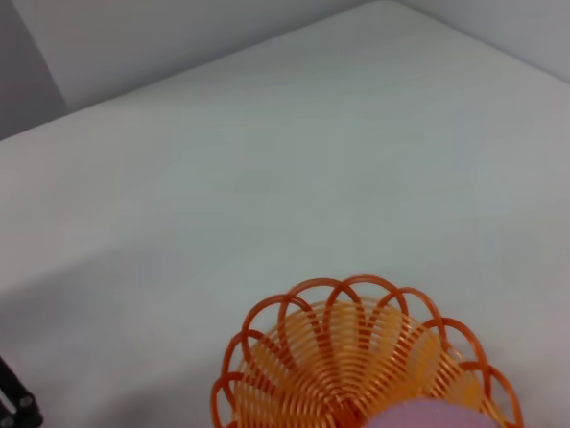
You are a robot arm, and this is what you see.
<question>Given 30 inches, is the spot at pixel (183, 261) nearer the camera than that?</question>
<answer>Yep.</answer>
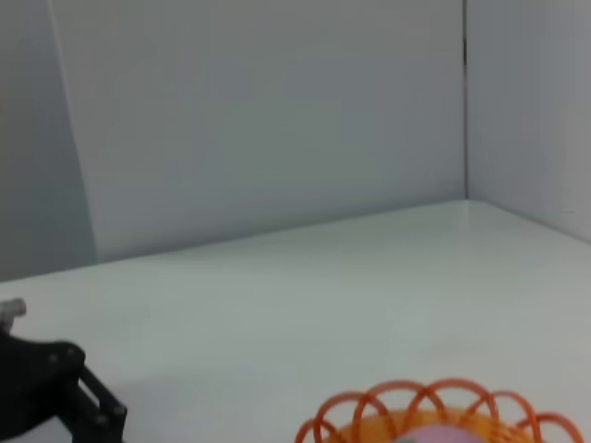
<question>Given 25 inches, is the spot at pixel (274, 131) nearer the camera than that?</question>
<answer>Nope.</answer>
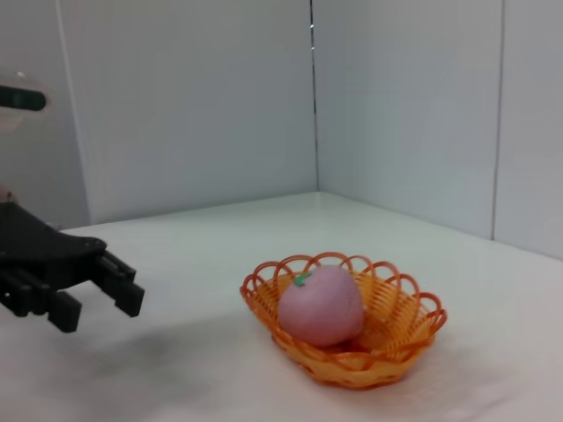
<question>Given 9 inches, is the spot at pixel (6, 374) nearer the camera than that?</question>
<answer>Nope.</answer>
